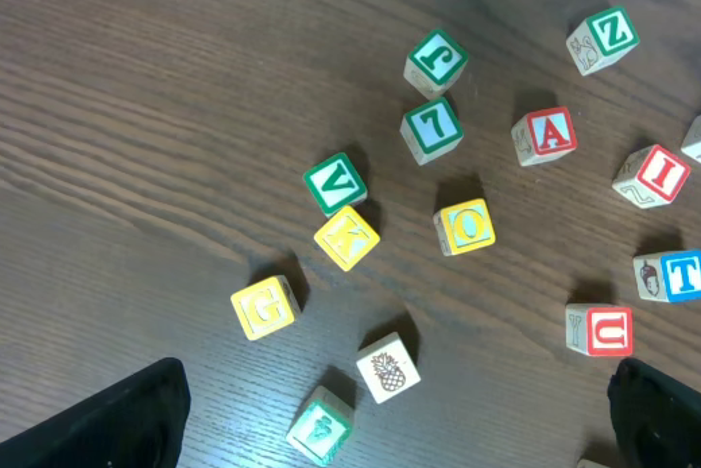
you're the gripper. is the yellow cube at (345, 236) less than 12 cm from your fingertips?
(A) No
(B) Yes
A
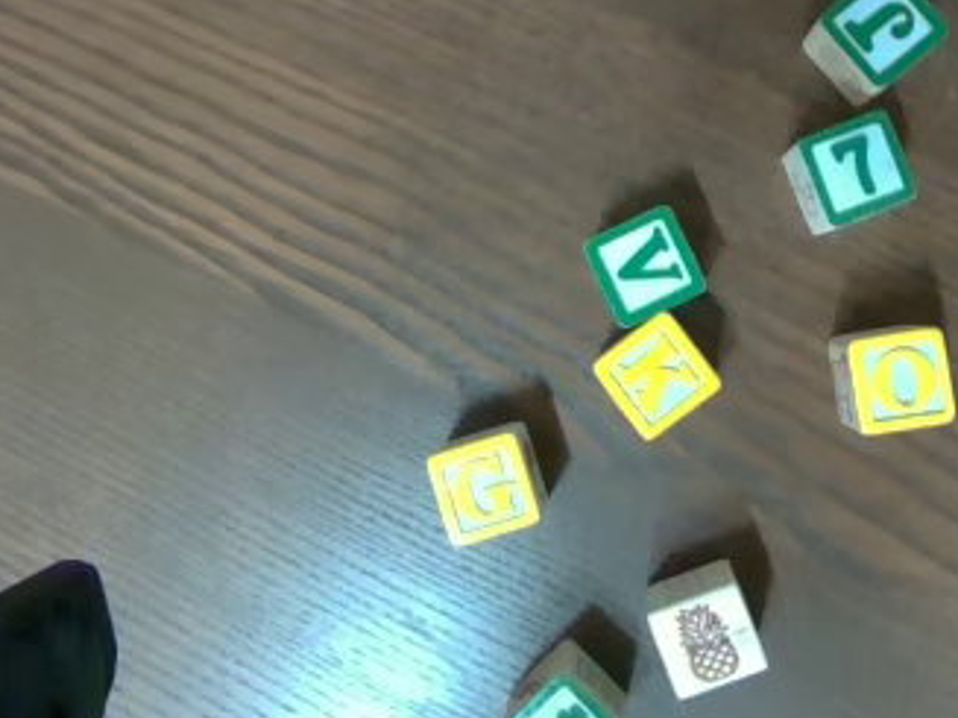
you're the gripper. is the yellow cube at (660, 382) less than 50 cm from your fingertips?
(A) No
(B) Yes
B
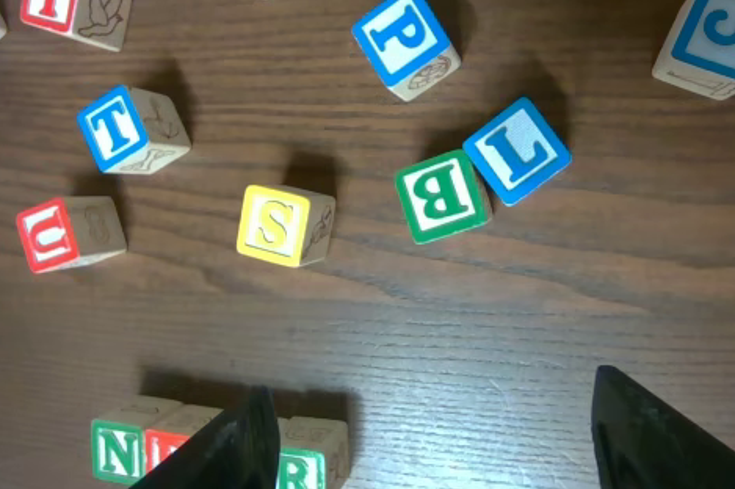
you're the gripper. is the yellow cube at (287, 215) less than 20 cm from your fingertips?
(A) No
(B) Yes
B
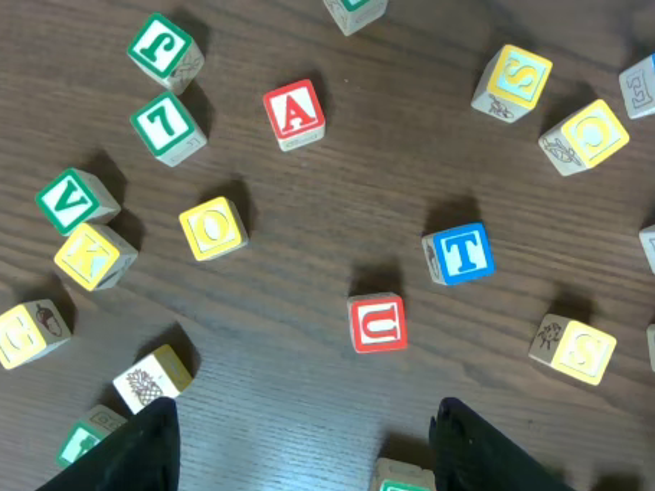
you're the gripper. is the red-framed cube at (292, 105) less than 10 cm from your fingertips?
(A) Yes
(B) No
B
